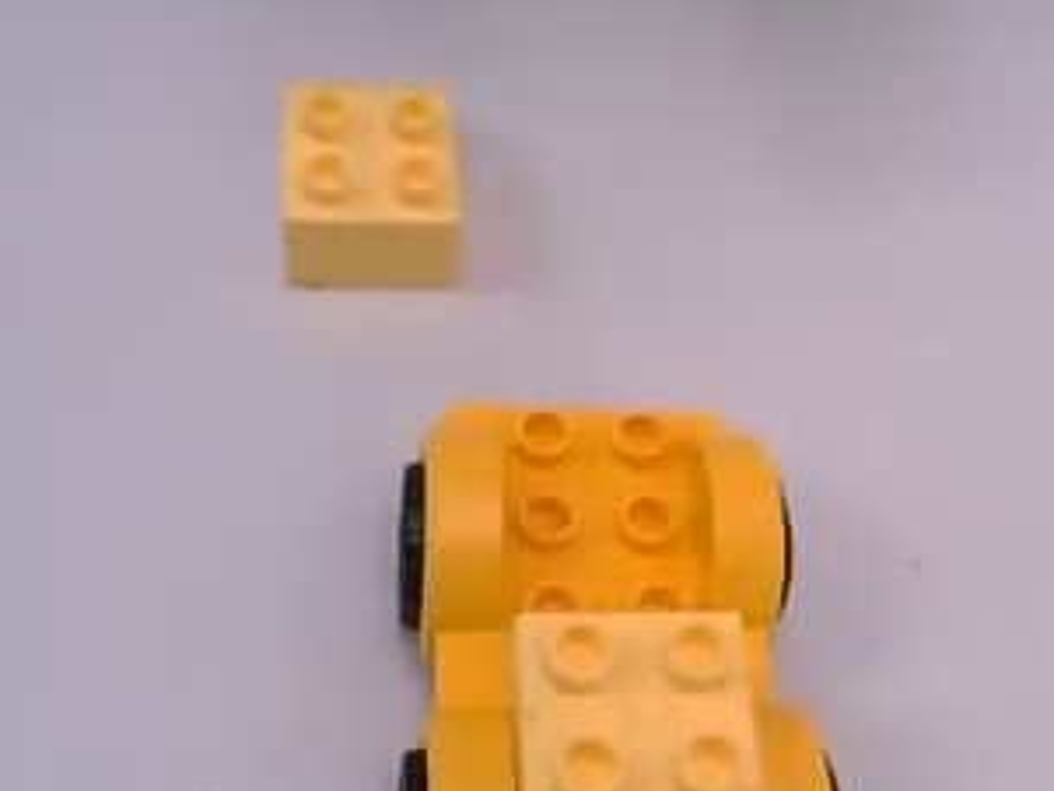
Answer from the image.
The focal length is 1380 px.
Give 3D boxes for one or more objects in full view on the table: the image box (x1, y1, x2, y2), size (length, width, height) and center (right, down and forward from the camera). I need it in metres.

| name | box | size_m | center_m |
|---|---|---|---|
| yellow toy block | [280, 84, 462, 287] | [0.033, 0.031, 0.022] | [-0.029, -0.038, 0.266] |

